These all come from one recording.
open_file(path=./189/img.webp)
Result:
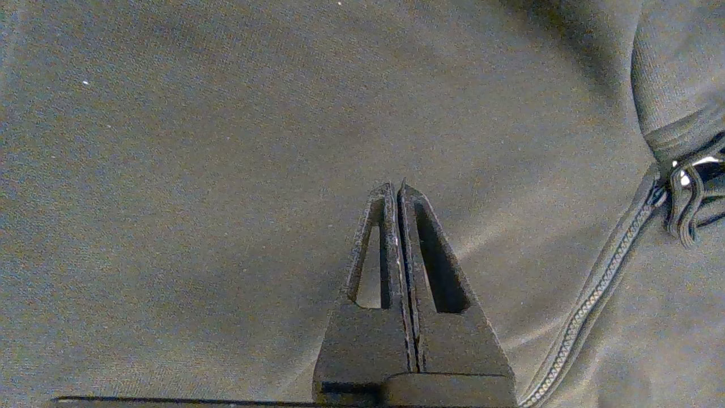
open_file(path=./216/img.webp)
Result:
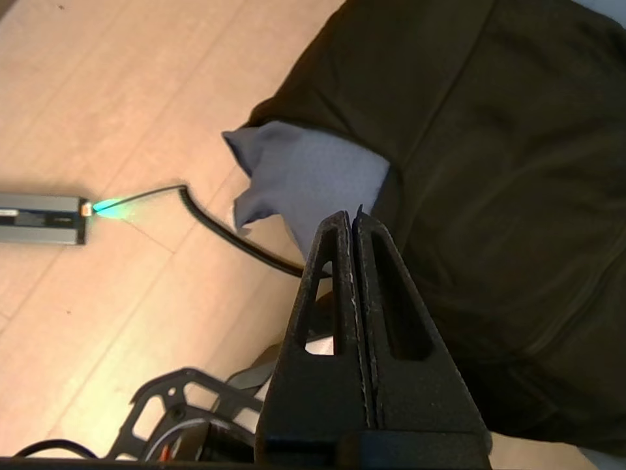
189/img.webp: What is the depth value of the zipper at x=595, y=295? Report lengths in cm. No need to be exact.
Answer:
Around 21 cm
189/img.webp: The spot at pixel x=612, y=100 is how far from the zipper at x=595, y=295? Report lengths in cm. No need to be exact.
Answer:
Around 11 cm
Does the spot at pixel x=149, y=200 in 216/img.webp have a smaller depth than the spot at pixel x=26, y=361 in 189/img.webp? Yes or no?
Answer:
No
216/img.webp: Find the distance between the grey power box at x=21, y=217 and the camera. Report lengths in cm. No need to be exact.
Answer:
Around 88 cm
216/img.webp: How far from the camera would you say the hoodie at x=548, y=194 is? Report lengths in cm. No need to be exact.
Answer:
Around 44 cm
